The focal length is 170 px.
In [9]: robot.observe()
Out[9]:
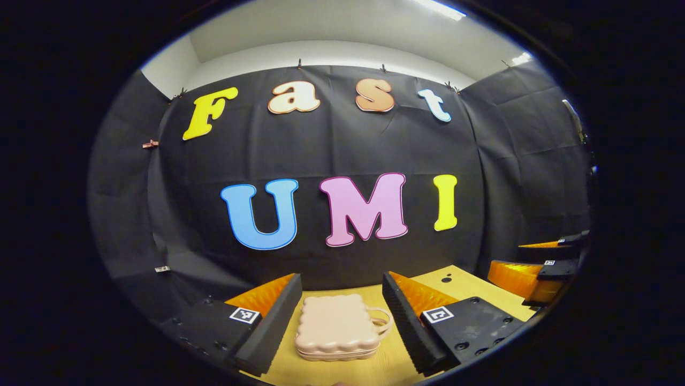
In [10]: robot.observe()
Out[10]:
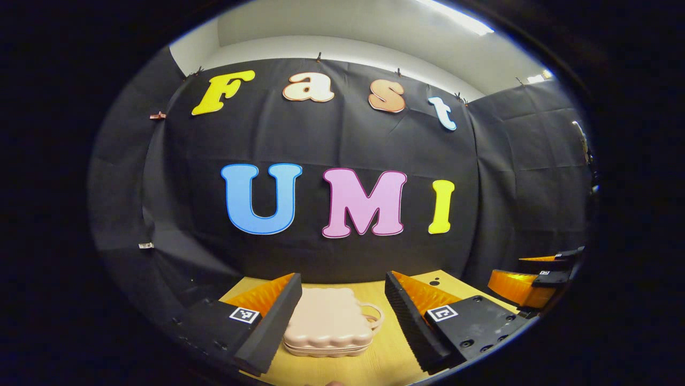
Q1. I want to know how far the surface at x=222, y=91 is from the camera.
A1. about 48.1 centimetres

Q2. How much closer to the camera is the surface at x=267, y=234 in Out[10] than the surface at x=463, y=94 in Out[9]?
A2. 23.3 centimetres

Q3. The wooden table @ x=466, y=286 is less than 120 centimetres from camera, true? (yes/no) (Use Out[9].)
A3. yes

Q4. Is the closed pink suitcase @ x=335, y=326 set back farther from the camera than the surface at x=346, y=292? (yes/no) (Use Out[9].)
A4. no

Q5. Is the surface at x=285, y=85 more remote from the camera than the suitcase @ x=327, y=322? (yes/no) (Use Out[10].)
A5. yes

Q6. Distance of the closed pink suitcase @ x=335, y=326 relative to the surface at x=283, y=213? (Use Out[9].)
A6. about 49.0 centimetres

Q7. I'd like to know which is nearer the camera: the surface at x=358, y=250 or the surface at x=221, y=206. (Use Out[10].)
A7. the surface at x=221, y=206

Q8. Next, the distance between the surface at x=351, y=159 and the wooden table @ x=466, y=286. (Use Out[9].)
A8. about 86.0 centimetres

